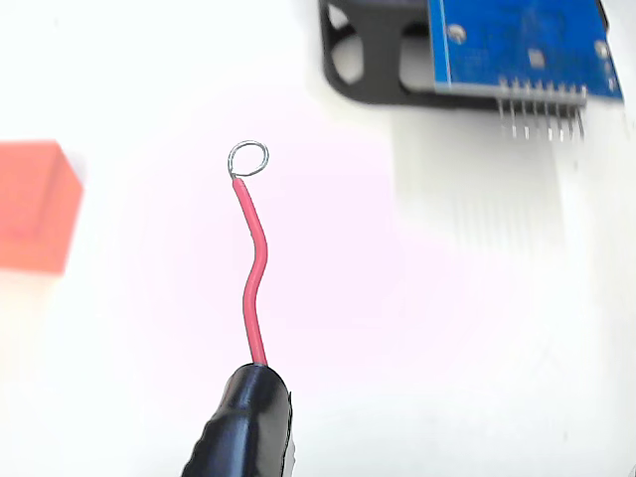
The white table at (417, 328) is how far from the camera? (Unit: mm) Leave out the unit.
299

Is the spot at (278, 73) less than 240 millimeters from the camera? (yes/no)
No.

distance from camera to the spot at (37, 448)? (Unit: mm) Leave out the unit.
274

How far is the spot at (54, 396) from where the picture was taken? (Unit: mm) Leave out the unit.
287

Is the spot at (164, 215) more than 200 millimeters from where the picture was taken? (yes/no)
Yes.

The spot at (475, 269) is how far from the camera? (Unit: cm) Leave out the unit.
31.1

